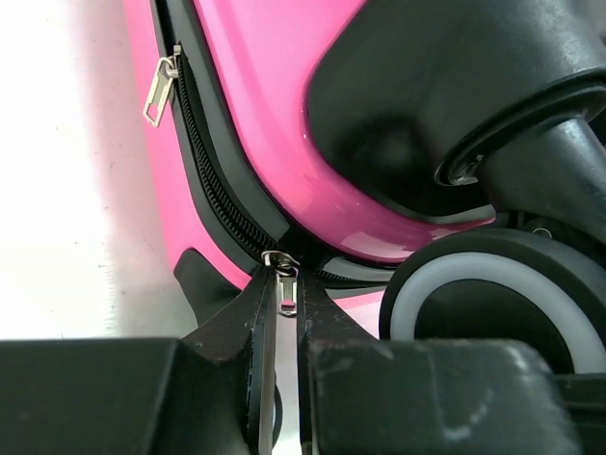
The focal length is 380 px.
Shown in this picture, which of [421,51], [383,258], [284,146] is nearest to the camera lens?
[421,51]

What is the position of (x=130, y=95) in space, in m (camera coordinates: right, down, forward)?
(-0.133, -0.102, 0.291)

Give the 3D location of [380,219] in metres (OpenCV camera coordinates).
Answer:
(0.026, -0.003, 0.128)

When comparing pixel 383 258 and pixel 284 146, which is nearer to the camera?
pixel 284 146

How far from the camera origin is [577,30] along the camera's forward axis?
83mm

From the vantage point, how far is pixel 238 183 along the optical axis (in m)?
0.138

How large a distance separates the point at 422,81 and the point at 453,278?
51mm

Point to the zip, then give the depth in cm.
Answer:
(221,202), 15.1 cm

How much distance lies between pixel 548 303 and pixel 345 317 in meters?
0.043

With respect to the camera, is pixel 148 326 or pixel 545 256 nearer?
pixel 545 256

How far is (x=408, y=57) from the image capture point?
9.8 cm

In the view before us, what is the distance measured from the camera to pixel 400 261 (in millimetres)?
151

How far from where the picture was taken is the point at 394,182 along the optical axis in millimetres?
118

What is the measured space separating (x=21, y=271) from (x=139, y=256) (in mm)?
60

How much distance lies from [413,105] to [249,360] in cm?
7.8

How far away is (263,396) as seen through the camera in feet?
0.258

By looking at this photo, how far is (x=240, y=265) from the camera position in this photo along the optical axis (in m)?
0.160

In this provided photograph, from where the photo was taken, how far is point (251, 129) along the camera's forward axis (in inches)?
4.90
